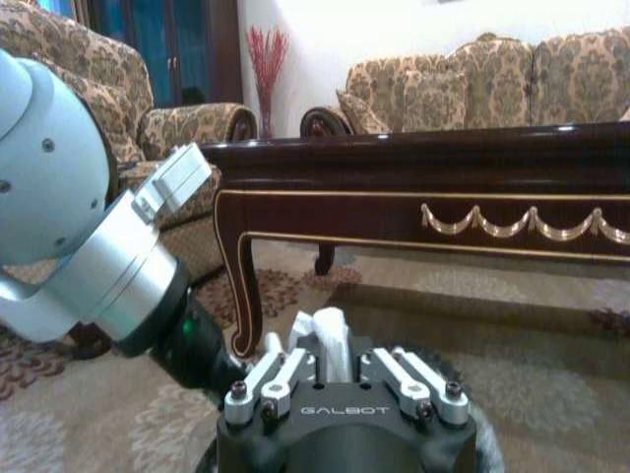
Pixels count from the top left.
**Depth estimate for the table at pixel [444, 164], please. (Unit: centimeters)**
71.1 centimetres.

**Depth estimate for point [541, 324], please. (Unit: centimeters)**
111.4 centimetres.

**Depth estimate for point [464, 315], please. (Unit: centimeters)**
119.7 centimetres.

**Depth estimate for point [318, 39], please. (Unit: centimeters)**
280.7 centimetres.

